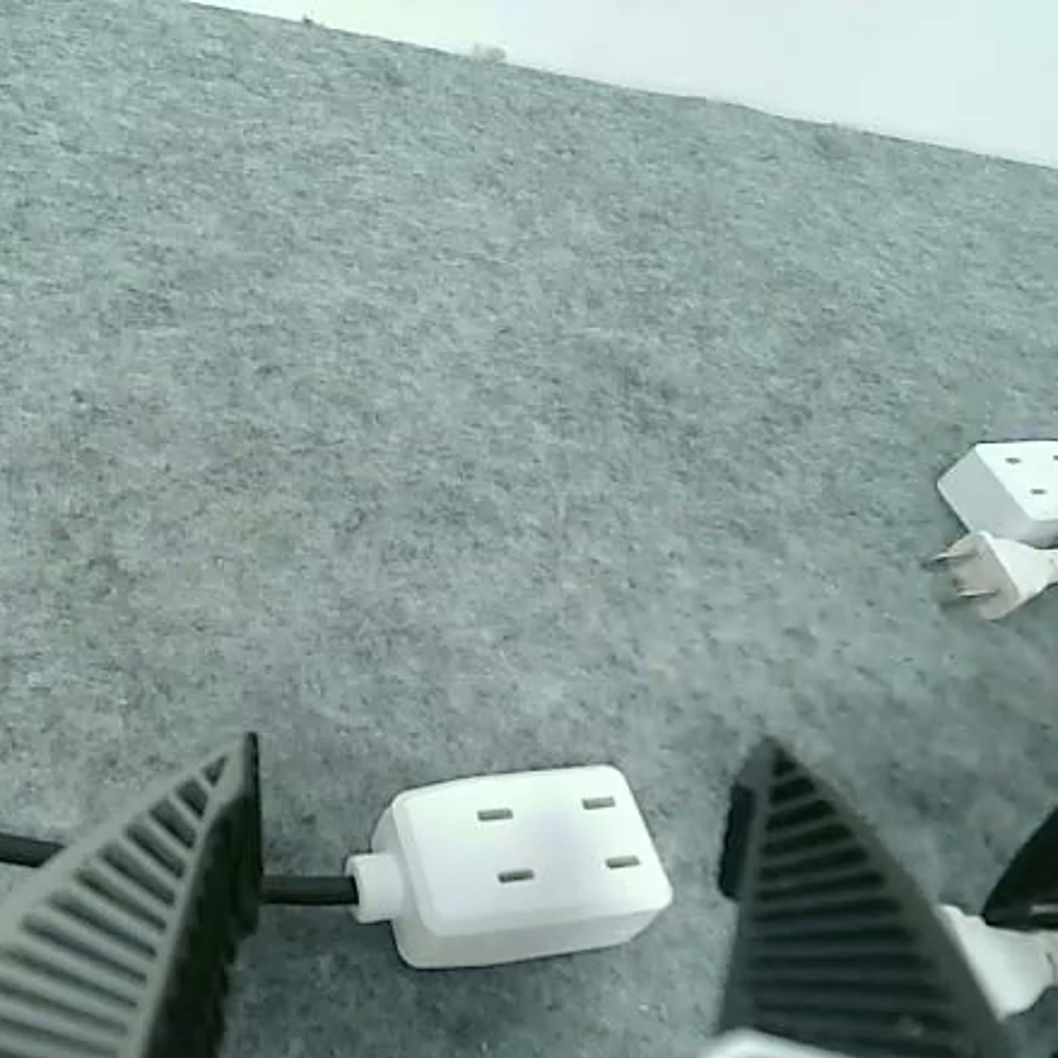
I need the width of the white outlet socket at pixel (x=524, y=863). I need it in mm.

About 32 millimeters.

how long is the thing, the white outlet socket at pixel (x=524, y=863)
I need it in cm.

About 5.5 centimeters.

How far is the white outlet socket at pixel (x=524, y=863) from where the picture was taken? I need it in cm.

About 19.1 centimeters.

